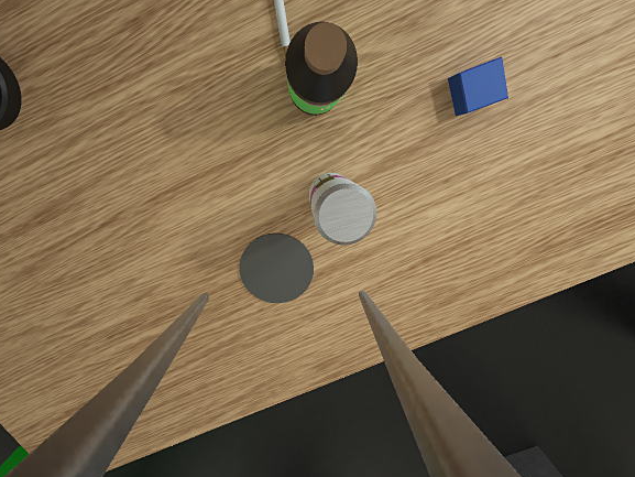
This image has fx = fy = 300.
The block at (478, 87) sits 327 mm from the camera.
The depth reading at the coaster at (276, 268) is 394 mm.
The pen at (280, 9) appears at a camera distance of 307 mm.
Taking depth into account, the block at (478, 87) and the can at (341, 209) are 221 mm apart.
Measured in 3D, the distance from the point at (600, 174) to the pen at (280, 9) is 433 mm.
